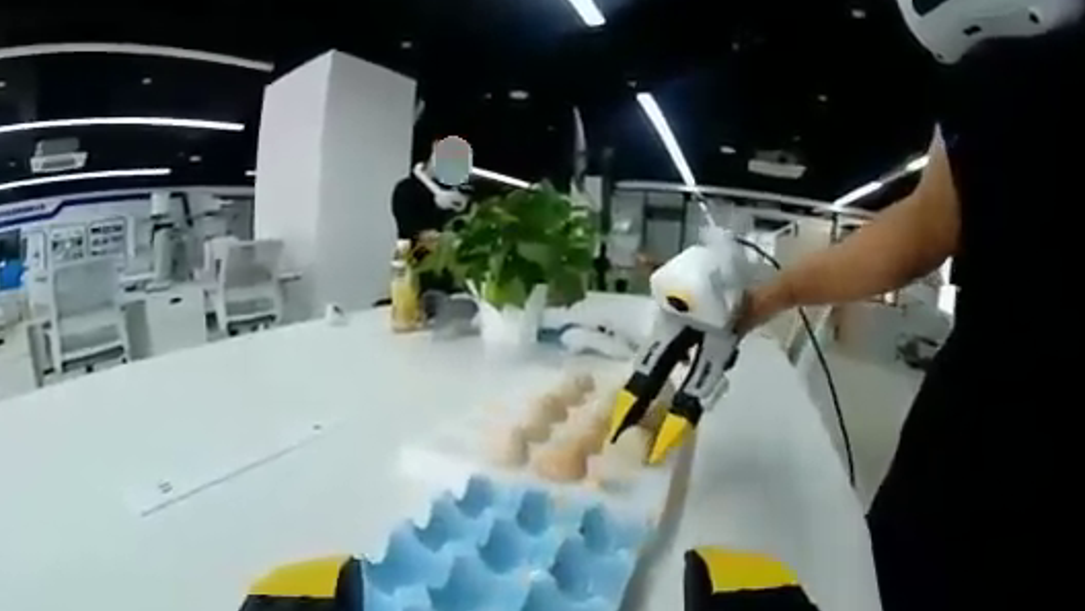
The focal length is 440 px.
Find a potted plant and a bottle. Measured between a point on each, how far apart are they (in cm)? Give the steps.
Potted plant: at (522, 249), depth ≈ 78.5 cm
Bottle: at (403, 276), depth ≈ 97.6 cm
Gap across the image ≈ 27.3 cm
Depth gap = 97.6 - 78.5 = 19.1 cm
Straight-line distance = √(gap across the image² + depth gap²) = √(27.3² + 19.1²) = 33.3 cm
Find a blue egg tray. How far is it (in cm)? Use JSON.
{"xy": [494, 599], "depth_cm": 21.5}
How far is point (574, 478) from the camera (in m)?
0.342
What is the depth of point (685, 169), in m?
5.163
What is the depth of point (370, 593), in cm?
21.3
